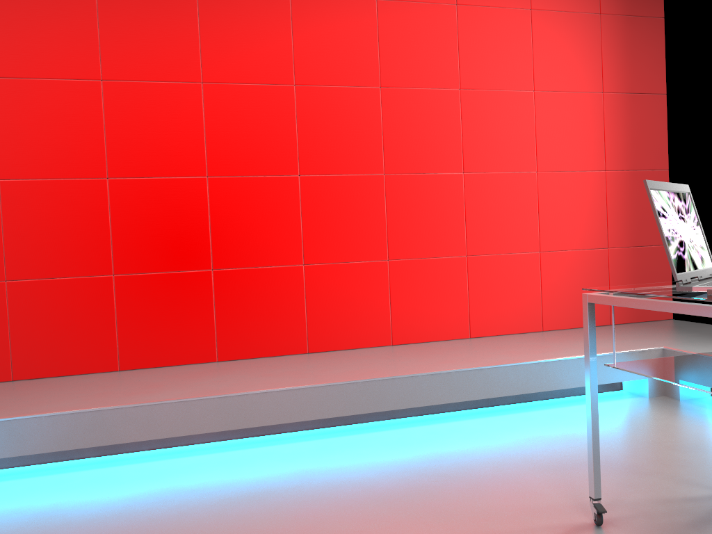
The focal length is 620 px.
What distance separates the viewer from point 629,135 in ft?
13.2

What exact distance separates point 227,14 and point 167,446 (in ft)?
7.32

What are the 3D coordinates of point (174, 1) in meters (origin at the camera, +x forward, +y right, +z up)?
(3.24, -0.96, 1.39)

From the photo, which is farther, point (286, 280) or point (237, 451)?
point (286, 280)

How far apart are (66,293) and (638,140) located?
11.7 feet

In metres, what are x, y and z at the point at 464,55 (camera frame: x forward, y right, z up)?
(3.69, 0.65, 1.27)

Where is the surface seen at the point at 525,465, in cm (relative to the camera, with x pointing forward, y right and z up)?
(229, 63, -74)

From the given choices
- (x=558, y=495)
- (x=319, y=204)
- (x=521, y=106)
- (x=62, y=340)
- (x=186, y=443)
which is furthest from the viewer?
(x=521, y=106)

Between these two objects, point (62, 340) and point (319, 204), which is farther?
point (319, 204)

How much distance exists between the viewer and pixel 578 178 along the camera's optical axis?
392cm

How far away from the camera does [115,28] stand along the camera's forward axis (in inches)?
125

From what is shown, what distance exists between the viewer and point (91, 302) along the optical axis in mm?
3162

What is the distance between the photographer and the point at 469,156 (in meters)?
3.71

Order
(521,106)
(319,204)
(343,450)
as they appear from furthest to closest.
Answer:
(521,106), (319,204), (343,450)

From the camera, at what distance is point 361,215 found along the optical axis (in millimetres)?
3540

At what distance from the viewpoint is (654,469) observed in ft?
7.19

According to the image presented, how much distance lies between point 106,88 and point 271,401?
6.00 ft

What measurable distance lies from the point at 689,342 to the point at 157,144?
9.83ft

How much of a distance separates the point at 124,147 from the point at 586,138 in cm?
277

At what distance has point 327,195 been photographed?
3.48m

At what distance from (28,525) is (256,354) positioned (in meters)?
1.55

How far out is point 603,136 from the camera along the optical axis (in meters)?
3.97
